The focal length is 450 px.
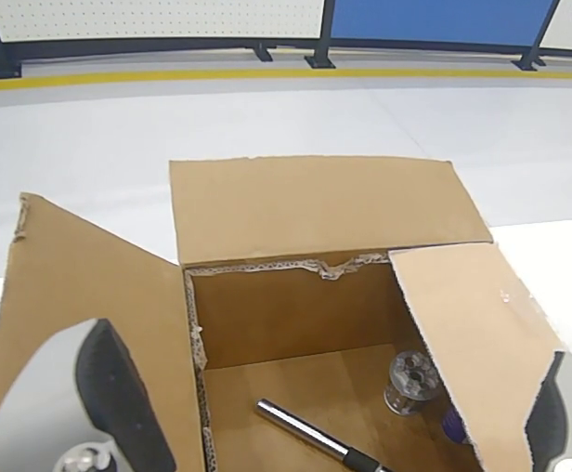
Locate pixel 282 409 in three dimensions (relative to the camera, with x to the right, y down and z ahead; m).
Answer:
(-0.004, 0.175, 0.431)

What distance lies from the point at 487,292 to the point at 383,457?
0.193 metres

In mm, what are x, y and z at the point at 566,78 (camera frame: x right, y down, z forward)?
(1820, -1035, 2928)

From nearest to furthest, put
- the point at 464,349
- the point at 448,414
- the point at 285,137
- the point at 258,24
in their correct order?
1. the point at 464,349
2. the point at 448,414
3. the point at 285,137
4. the point at 258,24

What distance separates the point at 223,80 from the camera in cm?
232.8

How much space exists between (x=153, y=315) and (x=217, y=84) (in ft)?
6.996

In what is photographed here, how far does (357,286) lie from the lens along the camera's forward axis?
43.3cm

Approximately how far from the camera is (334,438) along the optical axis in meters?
0.422

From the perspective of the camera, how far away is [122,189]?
65.32 inches

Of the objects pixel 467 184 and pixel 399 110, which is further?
pixel 399 110

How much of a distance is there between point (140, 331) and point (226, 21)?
229.0 centimetres

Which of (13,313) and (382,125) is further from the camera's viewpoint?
(382,125)

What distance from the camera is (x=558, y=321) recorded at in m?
0.572

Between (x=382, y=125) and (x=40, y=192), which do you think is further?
(x=382, y=125)

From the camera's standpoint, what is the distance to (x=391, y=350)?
0.509m

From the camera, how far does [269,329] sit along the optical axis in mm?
449

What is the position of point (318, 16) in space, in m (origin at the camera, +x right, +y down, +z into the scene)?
(0.169, -1.075, 2.438)

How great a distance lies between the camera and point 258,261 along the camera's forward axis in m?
0.387

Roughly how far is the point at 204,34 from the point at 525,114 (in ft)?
5.557

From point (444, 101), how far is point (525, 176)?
0.657 meters

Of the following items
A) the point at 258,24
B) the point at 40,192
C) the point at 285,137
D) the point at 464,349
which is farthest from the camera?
the point at 258,24

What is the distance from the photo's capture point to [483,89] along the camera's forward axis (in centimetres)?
260.3

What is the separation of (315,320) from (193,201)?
165 millimetres
